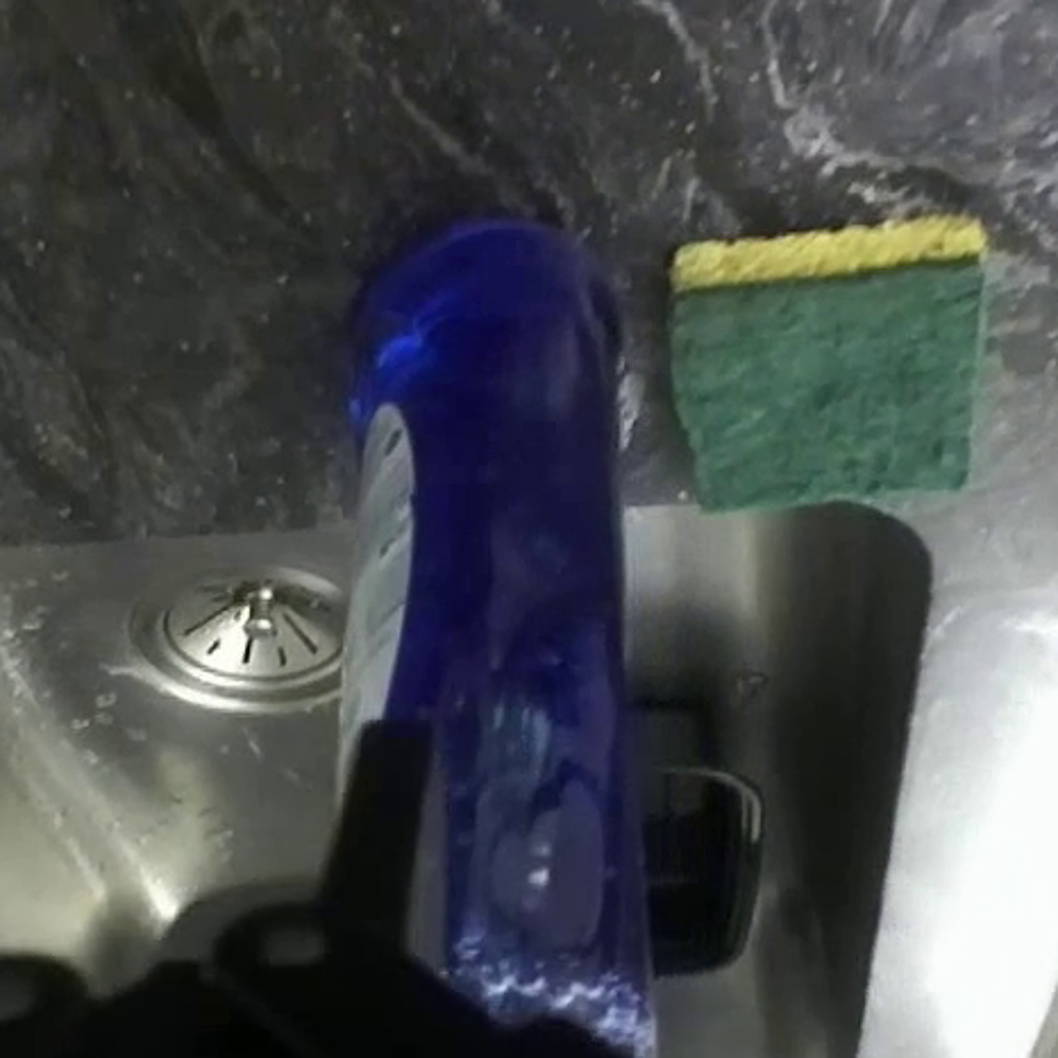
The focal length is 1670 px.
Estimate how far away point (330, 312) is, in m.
0.40
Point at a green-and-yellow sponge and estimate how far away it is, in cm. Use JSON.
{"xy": [825, 321], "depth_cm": 37.8}
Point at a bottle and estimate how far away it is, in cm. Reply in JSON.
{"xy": [491, 571], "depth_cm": 31.6}
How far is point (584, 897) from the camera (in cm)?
28.9
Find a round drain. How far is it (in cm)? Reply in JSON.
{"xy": [248, 634], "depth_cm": 77.8}
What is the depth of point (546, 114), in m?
0.35
